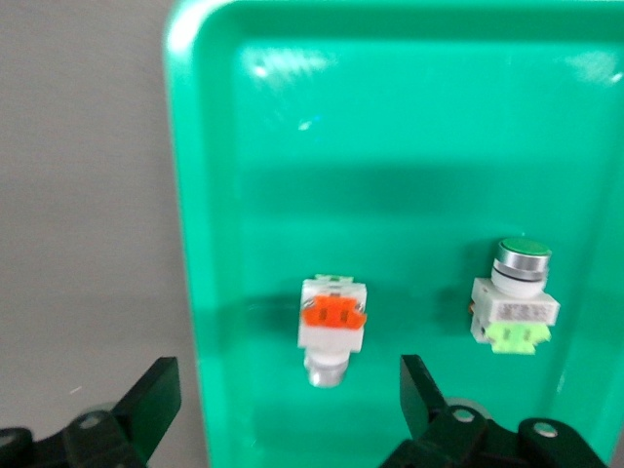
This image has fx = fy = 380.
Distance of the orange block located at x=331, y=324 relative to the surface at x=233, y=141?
115 mm
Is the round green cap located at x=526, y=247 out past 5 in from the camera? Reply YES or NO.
YES
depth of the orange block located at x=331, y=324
213 mm
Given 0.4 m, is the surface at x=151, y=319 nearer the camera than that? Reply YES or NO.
YES
